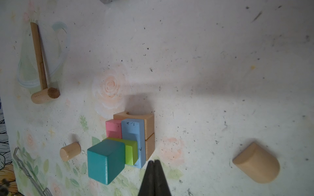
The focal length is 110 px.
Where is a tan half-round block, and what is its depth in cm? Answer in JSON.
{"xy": [256, 163], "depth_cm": 12.2}
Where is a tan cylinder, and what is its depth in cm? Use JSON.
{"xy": [70, 151], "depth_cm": 24.2}
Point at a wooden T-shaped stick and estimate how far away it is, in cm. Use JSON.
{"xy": [40, 67], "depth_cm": 26.5}
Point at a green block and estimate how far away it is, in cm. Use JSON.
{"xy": [132, 153], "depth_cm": 13.4}
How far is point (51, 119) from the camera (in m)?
0.297
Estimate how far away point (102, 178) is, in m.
0.113
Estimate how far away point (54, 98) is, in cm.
25.7
